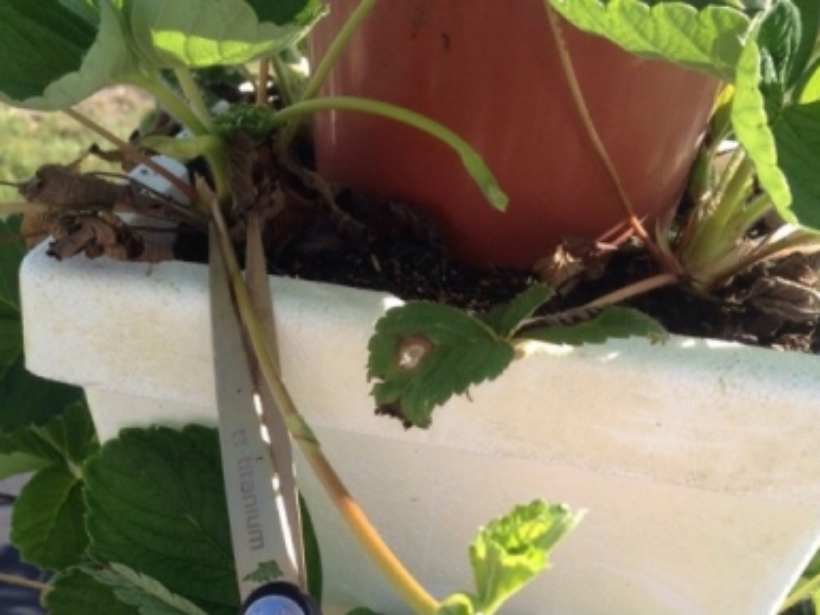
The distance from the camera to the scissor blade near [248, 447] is 482 millimeters.
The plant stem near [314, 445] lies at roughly 469 millimeters from the camera.
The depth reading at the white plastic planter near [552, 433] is 480 millimeters.
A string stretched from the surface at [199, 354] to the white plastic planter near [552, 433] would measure 95 millimeters.
